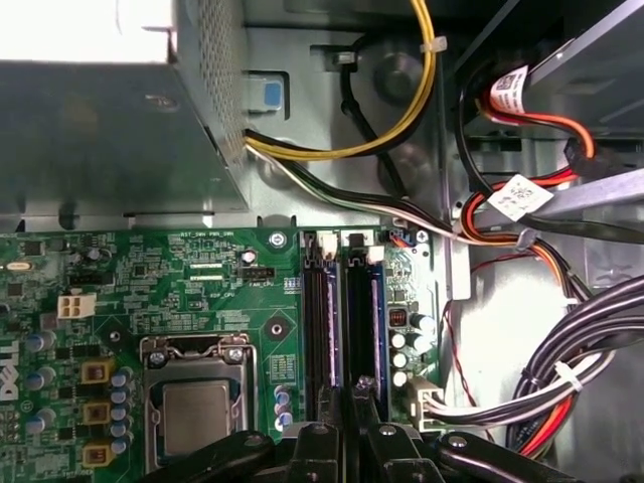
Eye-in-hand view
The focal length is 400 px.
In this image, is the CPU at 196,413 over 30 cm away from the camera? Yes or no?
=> No.
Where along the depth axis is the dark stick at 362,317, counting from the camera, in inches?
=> 7.3 in.
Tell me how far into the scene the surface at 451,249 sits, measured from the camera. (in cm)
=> 21.1 cm.
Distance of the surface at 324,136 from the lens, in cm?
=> 21.2 cm.
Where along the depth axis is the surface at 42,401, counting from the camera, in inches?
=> 7.1 in.
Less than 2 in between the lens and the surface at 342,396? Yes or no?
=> No.
